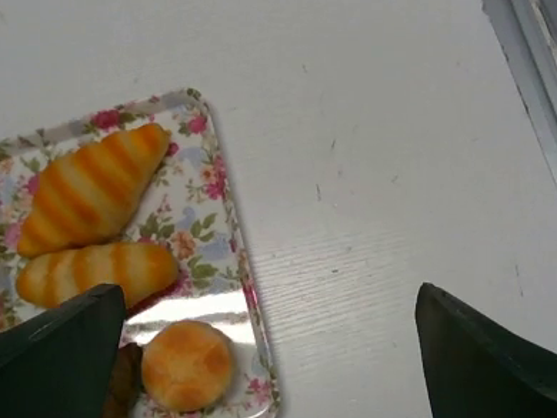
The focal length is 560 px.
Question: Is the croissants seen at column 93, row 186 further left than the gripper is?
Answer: Yes

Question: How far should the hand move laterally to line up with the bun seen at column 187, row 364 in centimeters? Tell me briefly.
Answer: Roughly 6.9 centimeters to the left for the bun seen at column 187, row 364.

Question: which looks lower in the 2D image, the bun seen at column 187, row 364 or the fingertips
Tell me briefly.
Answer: In the 2D image, the bun seen at column 187, row 364 appears lower than the fingertips.

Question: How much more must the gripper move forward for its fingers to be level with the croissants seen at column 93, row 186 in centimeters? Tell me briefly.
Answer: Roughly 22.5 centimeters ahead of the tips.

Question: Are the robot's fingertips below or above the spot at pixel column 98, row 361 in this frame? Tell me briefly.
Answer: In the frame, the robot's fingertips are above the spot at pixel column 98, row 361.

